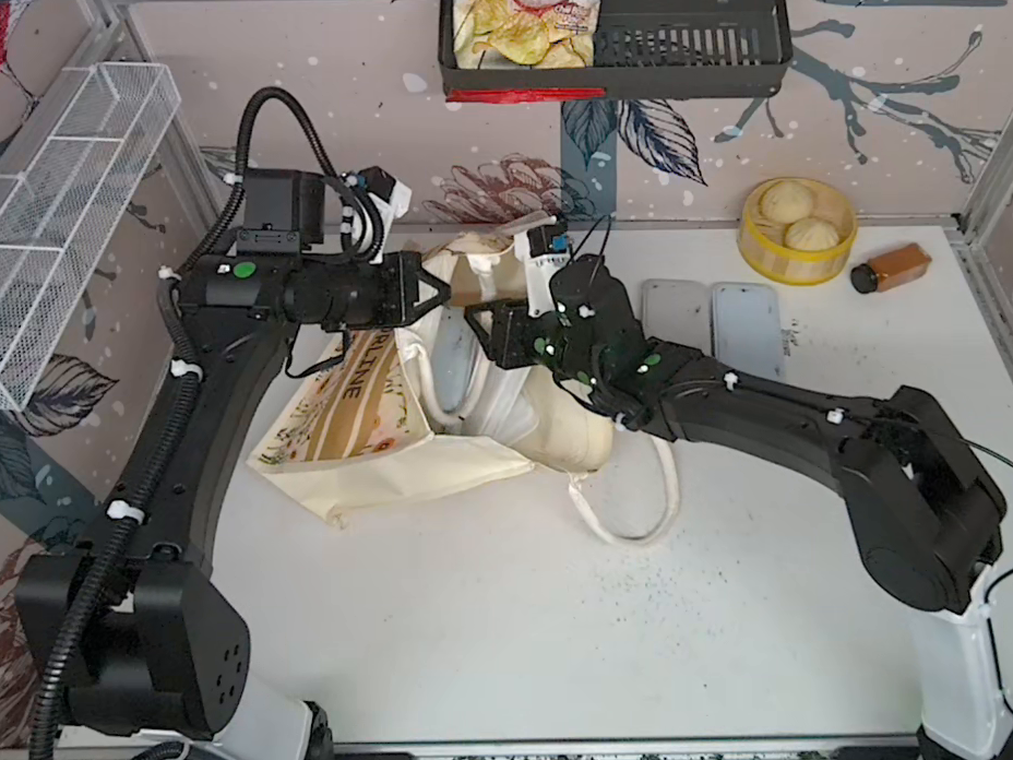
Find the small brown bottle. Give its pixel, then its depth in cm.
(908, 264), 114.3 cm
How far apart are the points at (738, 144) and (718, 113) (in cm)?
6.5
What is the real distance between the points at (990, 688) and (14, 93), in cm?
107.4
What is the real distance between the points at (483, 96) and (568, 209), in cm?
34.9
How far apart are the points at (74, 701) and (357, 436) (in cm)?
37.2
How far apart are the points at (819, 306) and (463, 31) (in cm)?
61.8
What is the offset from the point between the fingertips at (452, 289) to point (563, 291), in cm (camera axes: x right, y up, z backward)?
11.1, -0.1, 8.1
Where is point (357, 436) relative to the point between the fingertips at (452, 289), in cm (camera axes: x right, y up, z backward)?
-9.7, -14.8, -0.5
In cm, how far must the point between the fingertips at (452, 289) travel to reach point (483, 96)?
27.4
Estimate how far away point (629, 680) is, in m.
0.826
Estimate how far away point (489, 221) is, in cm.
126.5
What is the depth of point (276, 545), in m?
0.909
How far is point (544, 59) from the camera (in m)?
0.890
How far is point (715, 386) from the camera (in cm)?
65.7
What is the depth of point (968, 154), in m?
1.189
